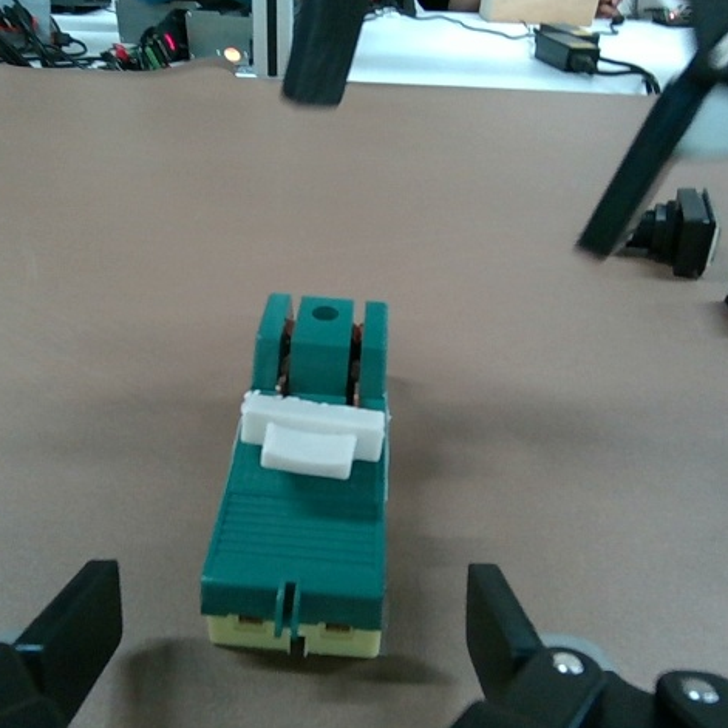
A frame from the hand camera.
What would you say the width of the switch at <300, 513> is? Measure in inches. Reply in plain English. Probably around 1.7 inches.
Roughly how long would you say the switch at <300, 513> is? Measure in inches. Reply in plain English. It comes to about 4.3 inches.
Need depth of the switch at <300, 513> from the camera. Measure in inches. Reply in plain English. About 6.0 inches.
